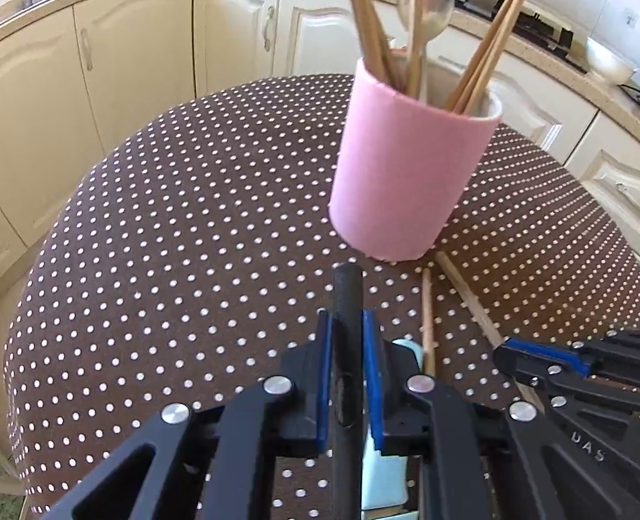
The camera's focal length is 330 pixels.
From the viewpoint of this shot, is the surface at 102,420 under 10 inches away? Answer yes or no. Yes.
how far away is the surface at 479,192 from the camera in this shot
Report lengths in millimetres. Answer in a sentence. The z-distance from the camera to the surface at 479,192 is 279 millimetres.
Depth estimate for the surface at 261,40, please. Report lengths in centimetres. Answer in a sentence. The depth of the surface at 261,40 is 83.2 centimetres.
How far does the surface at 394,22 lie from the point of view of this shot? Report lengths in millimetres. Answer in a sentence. The surface at 394,22 appears at a camera distance of 587 millimetres.
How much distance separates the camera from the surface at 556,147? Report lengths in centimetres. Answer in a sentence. The distance from the camera to the surface at 556,147 is 55.4 centimetres.
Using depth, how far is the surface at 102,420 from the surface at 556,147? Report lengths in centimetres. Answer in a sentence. The surface at 556,147 lies at a distance from the surface at 102,420 of about 82.3 centimetres.
